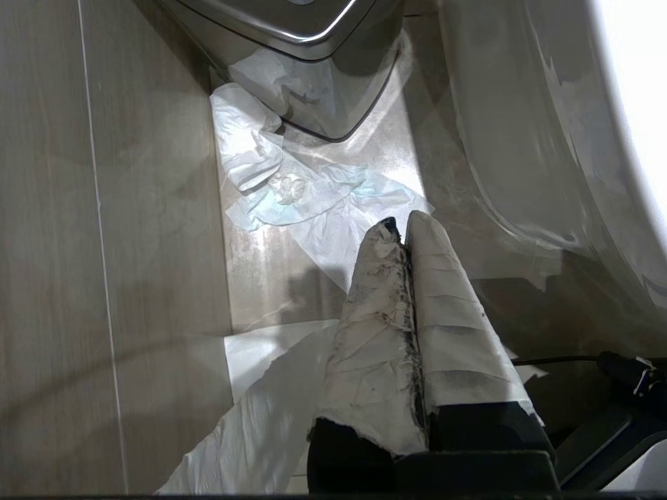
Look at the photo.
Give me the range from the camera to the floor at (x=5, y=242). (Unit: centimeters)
27.9cm.
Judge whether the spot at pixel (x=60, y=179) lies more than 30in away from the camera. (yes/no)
No.
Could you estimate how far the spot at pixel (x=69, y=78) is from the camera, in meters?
0.356m.
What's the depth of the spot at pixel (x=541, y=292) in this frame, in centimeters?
61.5cm.
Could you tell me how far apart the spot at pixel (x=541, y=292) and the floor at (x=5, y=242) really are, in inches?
23.3in.
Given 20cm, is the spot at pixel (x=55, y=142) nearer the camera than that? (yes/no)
No.
